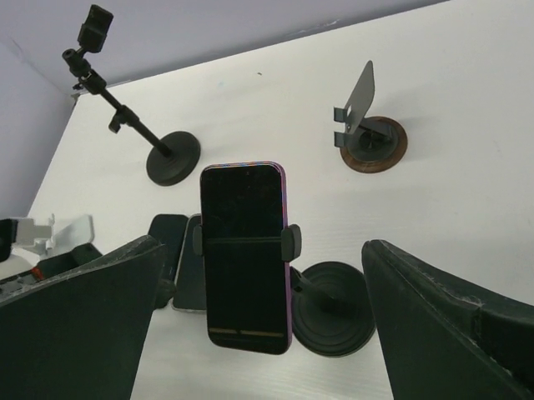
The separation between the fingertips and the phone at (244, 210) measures one hundred twenty-six millimetres.
